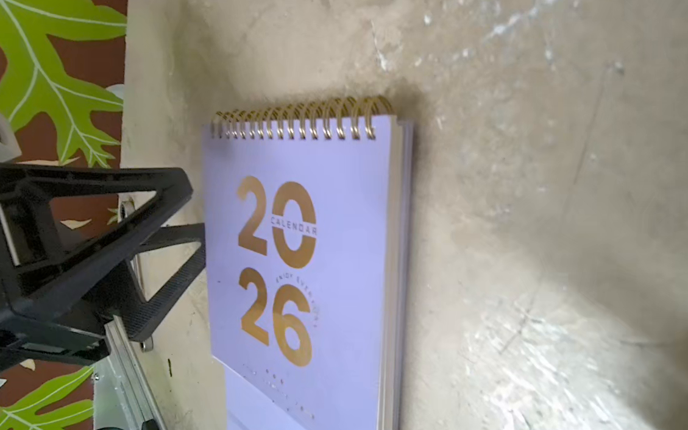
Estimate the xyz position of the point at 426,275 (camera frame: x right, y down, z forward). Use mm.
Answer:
(31, 21, 148)

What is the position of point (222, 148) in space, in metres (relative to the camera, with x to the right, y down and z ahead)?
(-0.068, -0.035, 0.246)

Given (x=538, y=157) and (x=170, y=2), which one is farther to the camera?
(x=170, y=2)

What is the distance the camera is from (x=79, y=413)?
623 mm

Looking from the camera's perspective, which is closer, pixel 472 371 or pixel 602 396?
pixel 602 396

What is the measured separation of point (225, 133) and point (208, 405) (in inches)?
7.79

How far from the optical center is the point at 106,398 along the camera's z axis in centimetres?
55.3

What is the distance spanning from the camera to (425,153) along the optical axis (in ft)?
0.48

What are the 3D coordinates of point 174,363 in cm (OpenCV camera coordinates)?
(-14.8, 12.4, 37.0)

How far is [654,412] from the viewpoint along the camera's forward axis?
9.4 cm

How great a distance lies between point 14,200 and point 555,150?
22.8 cm

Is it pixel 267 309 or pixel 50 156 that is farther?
pixel 50 156

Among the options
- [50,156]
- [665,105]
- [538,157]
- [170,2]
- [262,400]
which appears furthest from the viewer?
[50,156]

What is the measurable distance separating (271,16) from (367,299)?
14.2 centimetres

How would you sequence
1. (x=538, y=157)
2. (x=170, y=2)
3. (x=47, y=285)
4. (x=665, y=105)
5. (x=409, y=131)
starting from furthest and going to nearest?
(x=170, y=2)
(x=47, y=285)
(x=409, y=131)
(x=538, y=157)
(x=665, y=105)

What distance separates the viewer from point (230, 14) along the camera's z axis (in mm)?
247

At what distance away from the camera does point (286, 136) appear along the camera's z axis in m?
0.20

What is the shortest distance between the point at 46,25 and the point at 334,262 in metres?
0.40

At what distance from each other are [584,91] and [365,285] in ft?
0.32

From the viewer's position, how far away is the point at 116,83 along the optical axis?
1.533ft

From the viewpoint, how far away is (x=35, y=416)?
1.916ft

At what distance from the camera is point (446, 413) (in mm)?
144
